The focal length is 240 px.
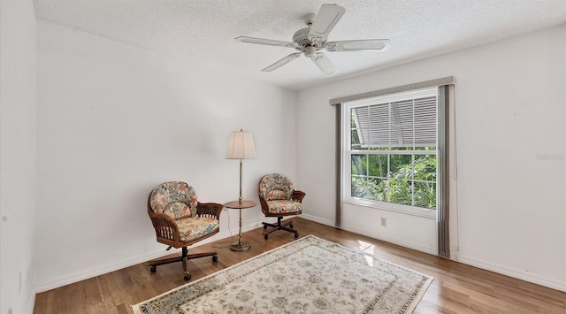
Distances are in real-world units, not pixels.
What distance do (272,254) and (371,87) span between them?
279cm

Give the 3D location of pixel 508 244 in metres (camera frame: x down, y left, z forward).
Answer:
(0.92, -2.38, 2.50)

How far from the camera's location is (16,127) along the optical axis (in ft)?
4.58

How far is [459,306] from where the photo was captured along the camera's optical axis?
6.42 feet

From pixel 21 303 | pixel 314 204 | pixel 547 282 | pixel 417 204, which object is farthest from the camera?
pixel 314 204

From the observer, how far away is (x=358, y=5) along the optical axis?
1.99 metres

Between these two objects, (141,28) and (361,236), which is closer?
(141,28)

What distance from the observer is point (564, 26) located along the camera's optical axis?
2246 millimetres

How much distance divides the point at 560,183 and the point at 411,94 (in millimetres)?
1745

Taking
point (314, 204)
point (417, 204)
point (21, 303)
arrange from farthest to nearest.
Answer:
point (314, 204) → point (417, 204) → point (21, 303)

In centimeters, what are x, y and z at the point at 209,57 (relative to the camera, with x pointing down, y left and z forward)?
(-130, 97, 311)

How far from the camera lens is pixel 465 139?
2.79m

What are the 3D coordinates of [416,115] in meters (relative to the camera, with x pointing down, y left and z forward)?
(-0.58, -1.86, 3.30)

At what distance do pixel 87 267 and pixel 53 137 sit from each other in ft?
4.35

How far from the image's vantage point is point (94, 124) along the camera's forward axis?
2477mm

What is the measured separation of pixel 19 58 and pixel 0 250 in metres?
1.14

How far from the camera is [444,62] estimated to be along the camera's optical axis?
294 cm

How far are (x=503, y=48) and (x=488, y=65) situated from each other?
0.65 feet

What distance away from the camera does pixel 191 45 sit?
8.99 feet

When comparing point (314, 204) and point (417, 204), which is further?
point (314, 204)

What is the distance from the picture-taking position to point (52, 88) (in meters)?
2.25

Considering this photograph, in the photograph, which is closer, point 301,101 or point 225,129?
point 225,129

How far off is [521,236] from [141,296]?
373 centimetres
